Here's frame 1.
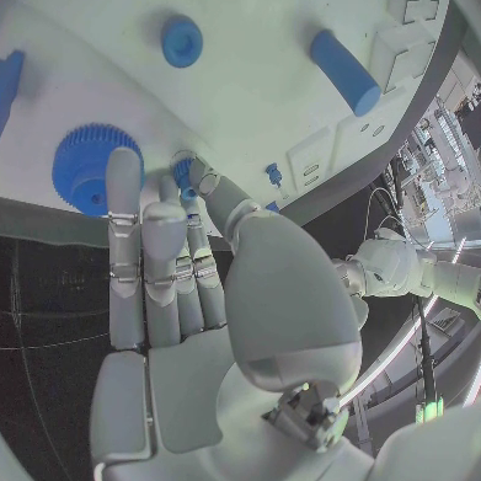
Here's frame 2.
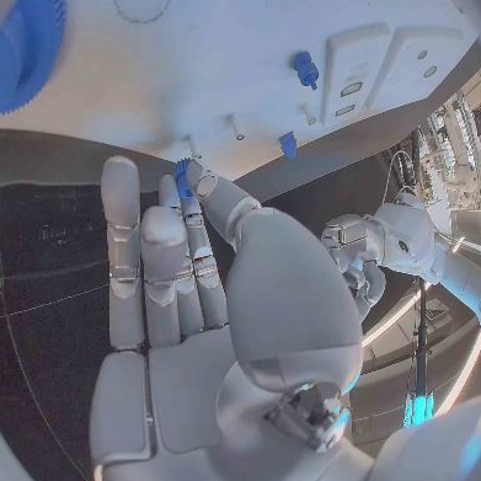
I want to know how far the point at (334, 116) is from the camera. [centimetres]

15.6

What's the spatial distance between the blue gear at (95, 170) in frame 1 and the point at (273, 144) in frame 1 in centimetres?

14.2

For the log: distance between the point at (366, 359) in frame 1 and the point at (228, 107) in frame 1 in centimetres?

151.9

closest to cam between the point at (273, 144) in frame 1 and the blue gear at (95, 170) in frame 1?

blue gear at (95, 170) in frame 1

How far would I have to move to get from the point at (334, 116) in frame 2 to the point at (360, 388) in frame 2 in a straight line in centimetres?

335.9

